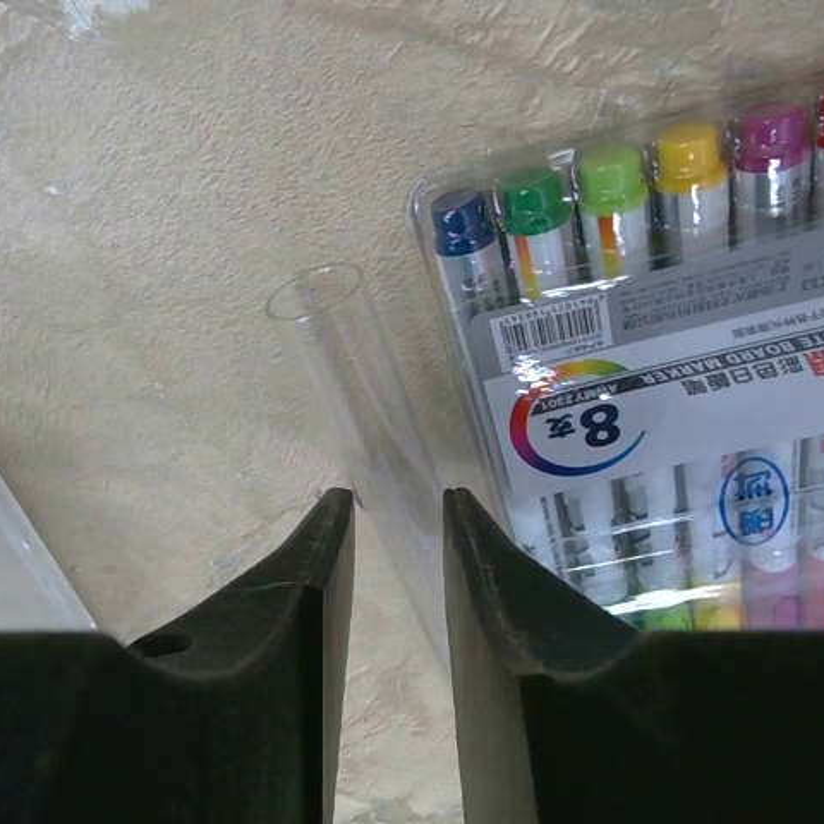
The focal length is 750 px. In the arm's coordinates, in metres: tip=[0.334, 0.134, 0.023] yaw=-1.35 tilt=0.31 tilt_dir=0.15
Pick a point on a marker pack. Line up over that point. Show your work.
Marker pack: at (742, 275)
Going straight down, the gripper lands at: (396, 455)
Gap right in the image ≈ 0.058 m
Gap up in the image ≈ 0.047 m
Image right, in the arm's axes = (cos(yaw), sin(yaw)) = (cos(-1.35), sin(-1.35)) = (0.219, -0.976)
Image up, in the arm's axes = (-sin(yaw), cos(yaw)) = (0.976, 0.219)
Move = gap right × image right + gap up × image up = 0.058 × (0.219, -0.976) + 0.047 × (0.976, 0.219) = (0.059, -0.046) m
Goal = tip + move = (0.334, 0.134) + (0.059, -0.046) = (0.393, 0.088) m
Length of the move = √(0.059² + (-0.046)²) = 0.075 m
Lined up to begin with (within 0.02 m)? 0.075 ≥ 0.02, so no
